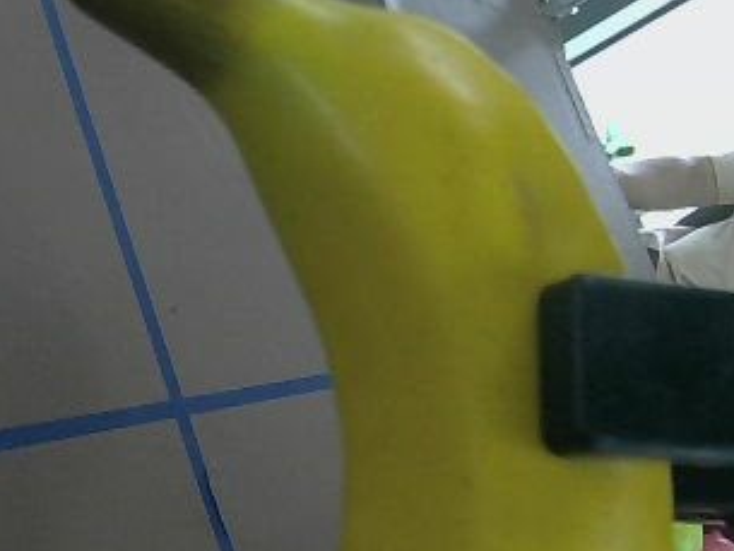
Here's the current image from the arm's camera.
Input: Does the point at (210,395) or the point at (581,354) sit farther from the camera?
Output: the point at (210,395)
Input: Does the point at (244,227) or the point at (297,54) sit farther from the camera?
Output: the point at (244,227)
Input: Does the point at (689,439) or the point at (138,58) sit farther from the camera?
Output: the point at (138,58)
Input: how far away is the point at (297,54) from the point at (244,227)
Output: roughly 0.574 metres
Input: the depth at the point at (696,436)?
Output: roughly 0.132 metres
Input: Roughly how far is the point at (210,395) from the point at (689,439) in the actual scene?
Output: roughly 0.512 metres
